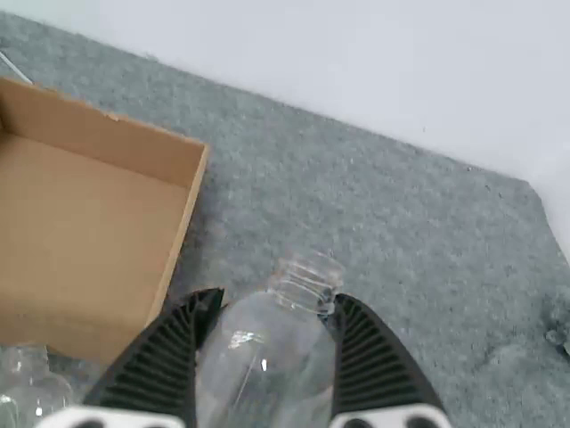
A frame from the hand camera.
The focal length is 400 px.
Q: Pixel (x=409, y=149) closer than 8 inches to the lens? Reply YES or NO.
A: NO
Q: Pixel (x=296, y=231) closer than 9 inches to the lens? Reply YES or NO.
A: NO
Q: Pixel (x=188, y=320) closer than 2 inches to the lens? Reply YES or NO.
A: NO
